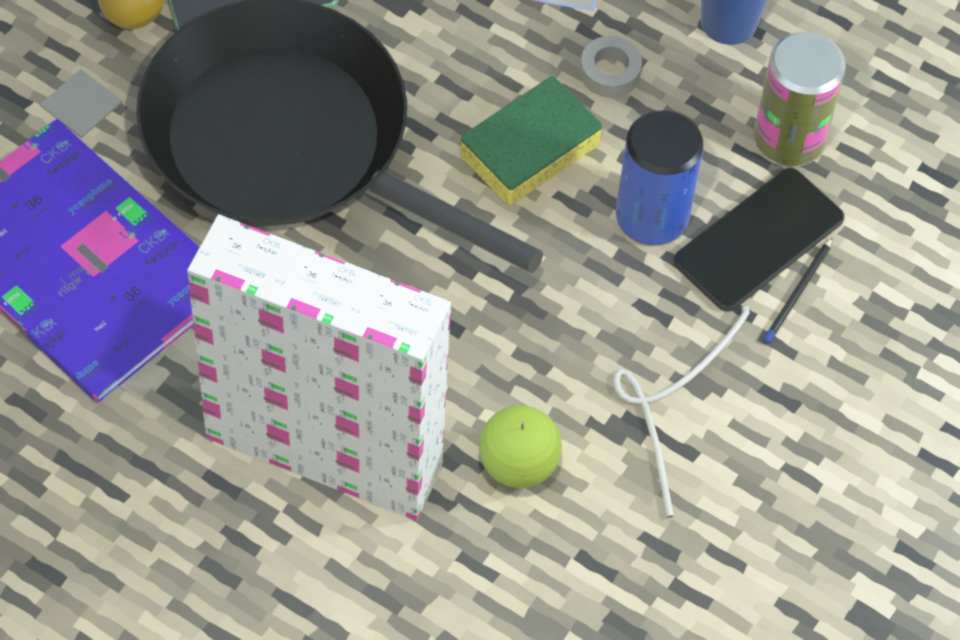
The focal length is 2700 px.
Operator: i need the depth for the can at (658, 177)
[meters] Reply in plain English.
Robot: Maybe 2.28 metres.
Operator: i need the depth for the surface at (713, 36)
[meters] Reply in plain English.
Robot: Maybe 2.49 metres.
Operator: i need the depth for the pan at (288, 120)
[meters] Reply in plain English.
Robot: Maybe 2.43 metres.
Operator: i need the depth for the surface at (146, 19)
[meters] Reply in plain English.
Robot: Maybe 2.45 metres.
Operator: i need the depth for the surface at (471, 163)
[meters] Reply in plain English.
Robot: Maybe 2.41 metres.
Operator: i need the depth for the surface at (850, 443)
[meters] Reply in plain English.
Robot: Maybe 2.29 metres.
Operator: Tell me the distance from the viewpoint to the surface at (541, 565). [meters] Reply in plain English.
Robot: Maybe 2.22 metres.
